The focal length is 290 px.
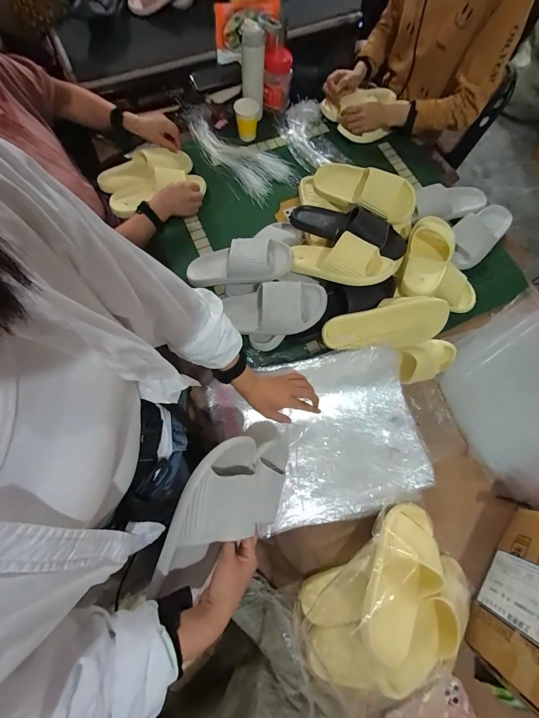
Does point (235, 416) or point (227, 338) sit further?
point (235, 416)

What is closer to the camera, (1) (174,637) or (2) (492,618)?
(1) (174,637)

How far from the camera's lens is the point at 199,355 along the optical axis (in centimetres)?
44.3

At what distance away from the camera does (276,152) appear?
86.8cm

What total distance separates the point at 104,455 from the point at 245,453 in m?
0.236

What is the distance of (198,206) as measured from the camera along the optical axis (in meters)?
0.767

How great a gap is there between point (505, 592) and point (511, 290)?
648 mm

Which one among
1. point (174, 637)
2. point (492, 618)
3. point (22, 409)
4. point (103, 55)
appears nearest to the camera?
point (22, 409)

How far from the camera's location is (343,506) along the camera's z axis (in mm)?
580

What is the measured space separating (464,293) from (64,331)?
0.804 metres

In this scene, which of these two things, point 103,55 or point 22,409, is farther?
point 103,55

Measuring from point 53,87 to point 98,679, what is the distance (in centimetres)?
111.4

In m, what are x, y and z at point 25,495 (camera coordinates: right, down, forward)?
(-0.162, 0.091, 0.192)

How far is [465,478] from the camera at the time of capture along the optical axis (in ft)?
2.064

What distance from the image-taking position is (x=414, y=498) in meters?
0.596

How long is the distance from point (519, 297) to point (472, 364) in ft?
0.784

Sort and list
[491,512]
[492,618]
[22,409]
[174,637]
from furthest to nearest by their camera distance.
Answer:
[491,512] → [492,618] → [174,637] → [22,409]

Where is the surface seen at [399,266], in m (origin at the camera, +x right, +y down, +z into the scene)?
(0.295, -0.212, 0.661)

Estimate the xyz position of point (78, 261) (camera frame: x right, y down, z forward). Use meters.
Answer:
(-0.153, -0.078, 0.232)

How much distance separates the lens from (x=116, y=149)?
0.794 metres

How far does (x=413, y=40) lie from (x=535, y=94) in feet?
4.414

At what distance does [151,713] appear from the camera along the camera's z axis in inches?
11.98

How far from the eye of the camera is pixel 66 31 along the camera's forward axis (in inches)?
32.11
